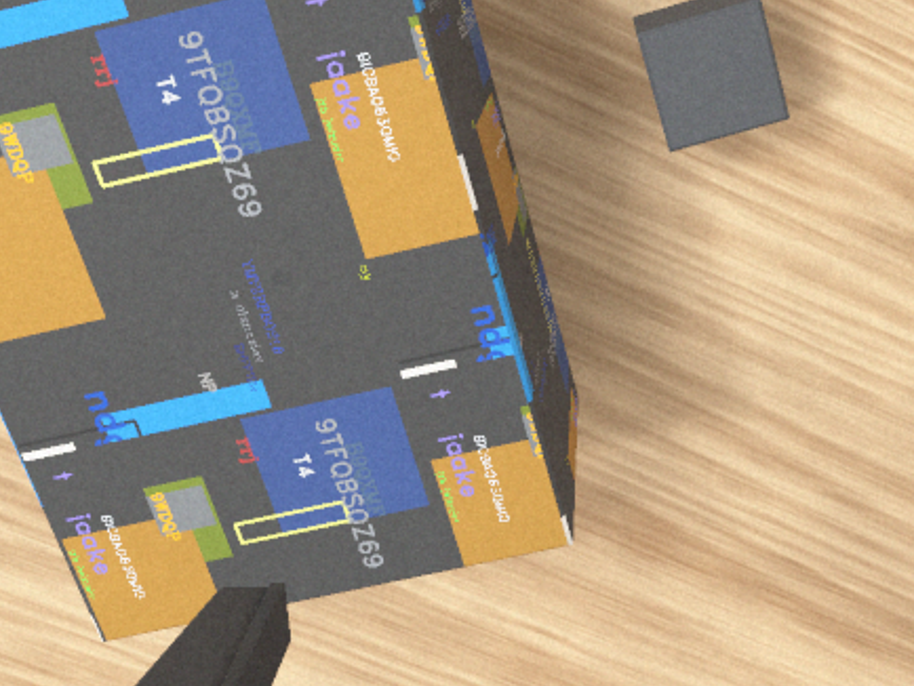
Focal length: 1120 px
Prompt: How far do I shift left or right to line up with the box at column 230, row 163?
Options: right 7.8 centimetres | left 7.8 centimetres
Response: left 7.8 centimetres

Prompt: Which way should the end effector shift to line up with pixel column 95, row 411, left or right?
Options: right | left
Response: left

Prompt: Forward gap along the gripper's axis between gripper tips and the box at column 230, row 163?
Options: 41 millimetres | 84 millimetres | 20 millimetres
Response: 84 millimetres

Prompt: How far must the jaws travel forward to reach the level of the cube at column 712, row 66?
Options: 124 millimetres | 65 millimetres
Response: 124 millimetres

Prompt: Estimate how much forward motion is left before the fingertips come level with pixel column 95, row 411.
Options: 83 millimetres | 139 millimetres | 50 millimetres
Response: 83 millimetres

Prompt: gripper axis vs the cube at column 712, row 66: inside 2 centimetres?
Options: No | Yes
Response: No

